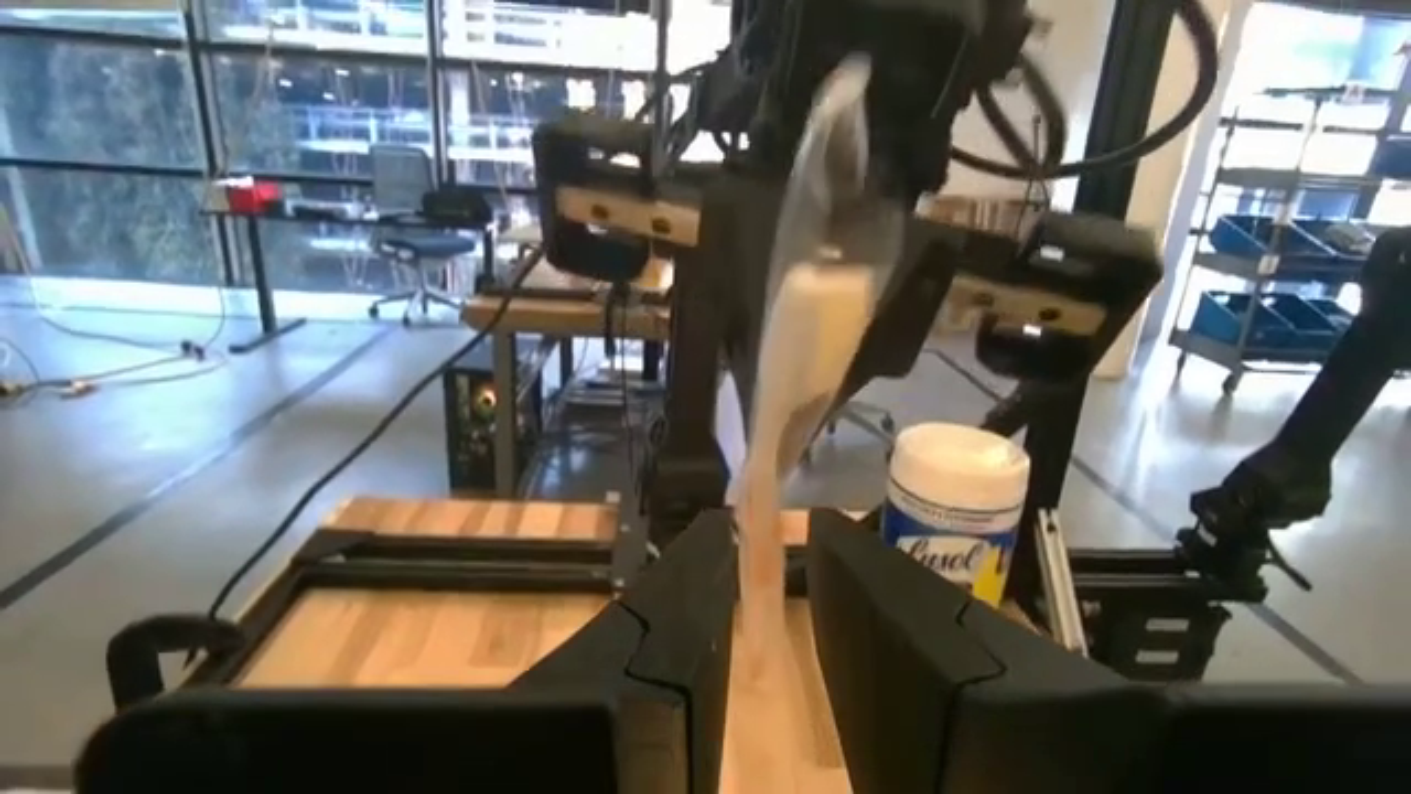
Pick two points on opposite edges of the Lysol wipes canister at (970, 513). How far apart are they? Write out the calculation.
Actual size ~ 9.9 cm
Opposite edges: (890, 495), (1017, 524)
Size in pixels = sqrt((1017 - 890)**2 + (524 - 495)**2) = 130 px
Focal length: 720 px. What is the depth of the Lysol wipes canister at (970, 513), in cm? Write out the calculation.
Distance = focal length * actual size / size in pixels = 720 * 9.9 / 130 = 54.8 cm
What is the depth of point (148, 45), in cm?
433.2
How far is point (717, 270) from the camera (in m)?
0.212
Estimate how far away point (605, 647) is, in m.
0.064
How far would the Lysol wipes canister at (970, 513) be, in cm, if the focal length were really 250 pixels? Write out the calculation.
Distance = focal length * actual size / size in pixels = 250 * 9.9 / 130 = 19.0 cm
